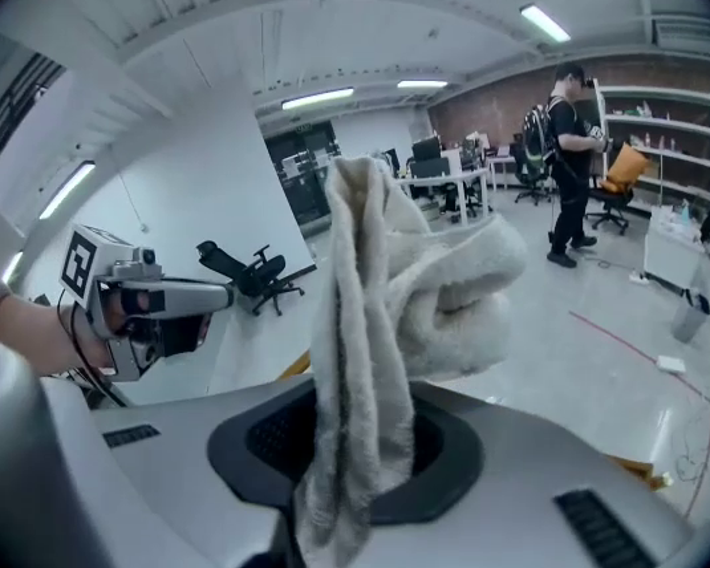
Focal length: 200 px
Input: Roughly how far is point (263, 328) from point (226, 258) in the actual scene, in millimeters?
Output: ~968 mm
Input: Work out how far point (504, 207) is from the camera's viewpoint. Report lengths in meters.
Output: 2.764 m.
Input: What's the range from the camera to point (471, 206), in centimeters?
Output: It's 290.9 cm away.
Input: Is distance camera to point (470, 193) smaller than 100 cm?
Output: no
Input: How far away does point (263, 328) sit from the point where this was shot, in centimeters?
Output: Point (263, 328) sits about 196.0 cm away.
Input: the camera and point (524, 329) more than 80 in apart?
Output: no
